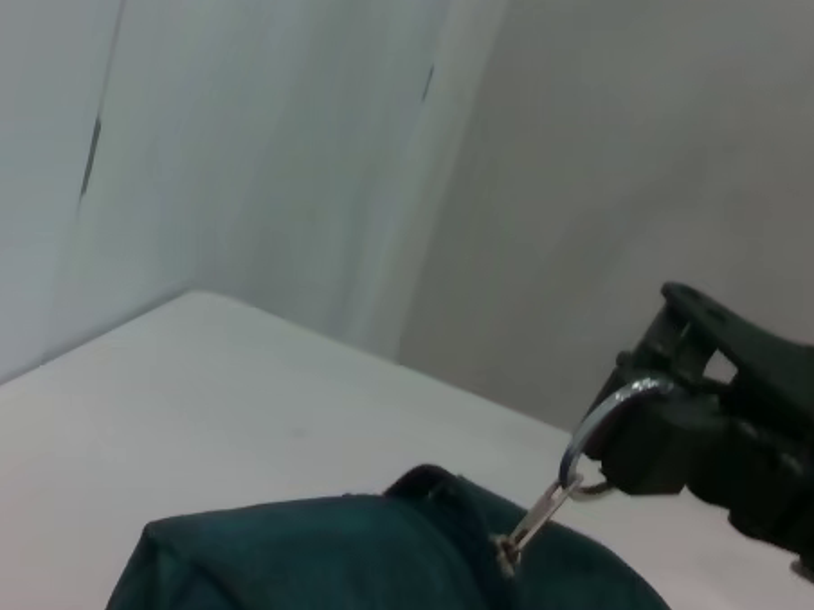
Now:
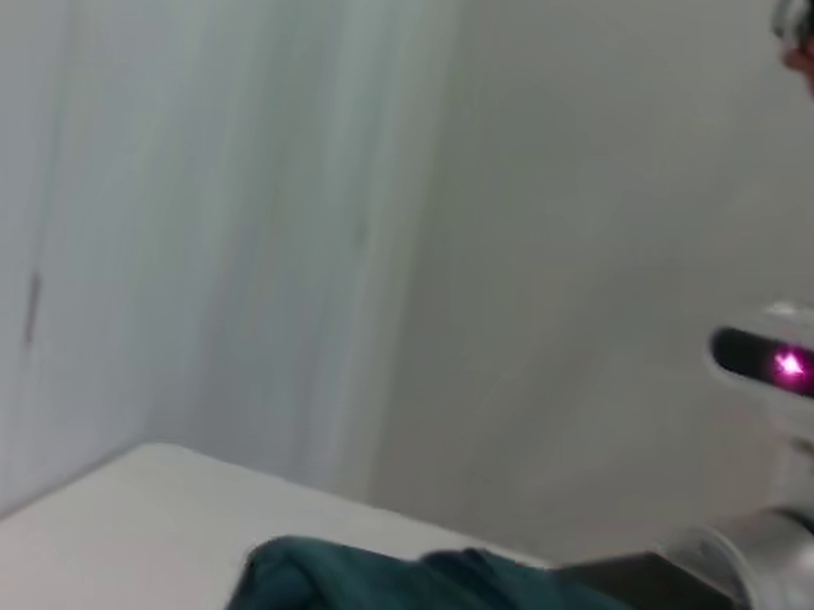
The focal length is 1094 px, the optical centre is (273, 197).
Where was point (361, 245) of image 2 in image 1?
[424, 94]
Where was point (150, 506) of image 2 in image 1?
[194, 357]
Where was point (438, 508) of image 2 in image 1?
[470, 359]
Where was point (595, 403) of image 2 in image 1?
[644, 274]
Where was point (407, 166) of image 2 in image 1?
[482, 12]
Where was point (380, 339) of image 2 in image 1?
[432, 189]
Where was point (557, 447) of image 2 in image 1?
[599, 312]
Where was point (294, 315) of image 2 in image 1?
[350, 165]
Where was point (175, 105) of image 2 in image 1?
out of view
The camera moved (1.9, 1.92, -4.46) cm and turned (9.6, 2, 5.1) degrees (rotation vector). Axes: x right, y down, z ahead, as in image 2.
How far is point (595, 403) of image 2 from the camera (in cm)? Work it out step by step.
Match in image 1: (644, 274)
Lens distortion: small
Without the rotation = (644, 274) rotated by (-9.6, -2, -5.1) degrees = (624, 427)
Parallax in x = 624 - 595 = 29 px
Pixels from centre = 624 - 273 = 351 px
Depth = (focal length · move right - pixels from centre · move ahead) / parallax = (1094 · 1.9 - 351 · (-4.46)) / 29 = (2078.6 - (-1565.46)) / 29 = 3644.06 / 29 = 125.7 cm
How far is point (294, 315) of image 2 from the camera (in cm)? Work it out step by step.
Match in image 1: (350, 165)
Lens distortion: small
Without the rotation = (350, 165) rotated by (-9.6, -2, -5.1) degrees = (317, 344)
Parallax in y = 344 - 315 = 29 px
Pixels from centre = 344 - 197 = 147 px
Depth = (focal length · move down - pixels from centre · move ahead) / parallax = (1094 · 1.92 - 147 · (-4.46)) / 29 = (2100.48 - (-655.62)) / 29 = 2756.1 / 29 = 95.0 cm
